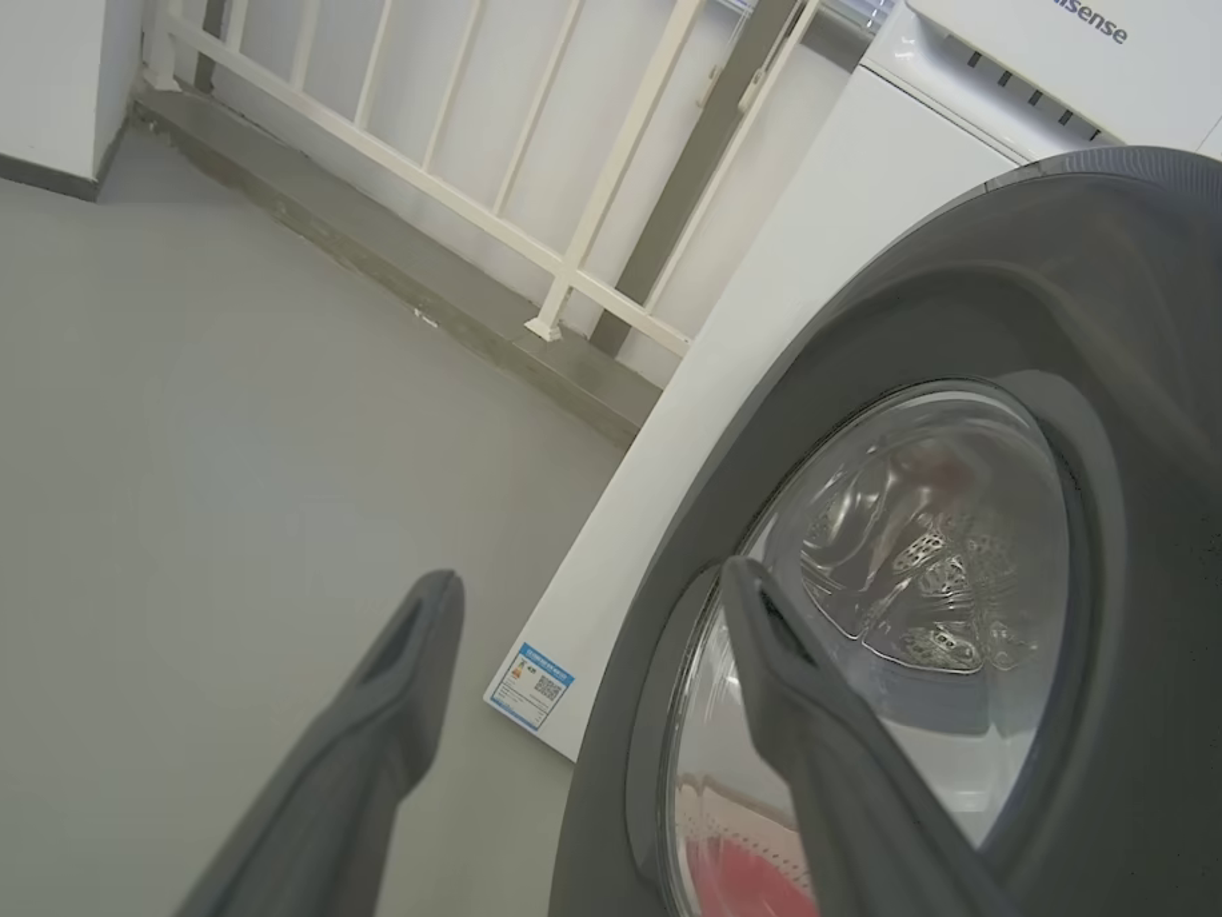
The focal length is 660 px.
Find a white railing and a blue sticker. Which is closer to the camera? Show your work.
White railing: at (595, 211), depth ≈ 112.9 cm
Blue sticker: at (534, 685), depth ≈ 66.8 cm
Depths: 66.8 < 112.9
Answer: blue sticker
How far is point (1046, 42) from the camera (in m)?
0.358
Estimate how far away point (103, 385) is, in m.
0.770
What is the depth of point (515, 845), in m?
0.602
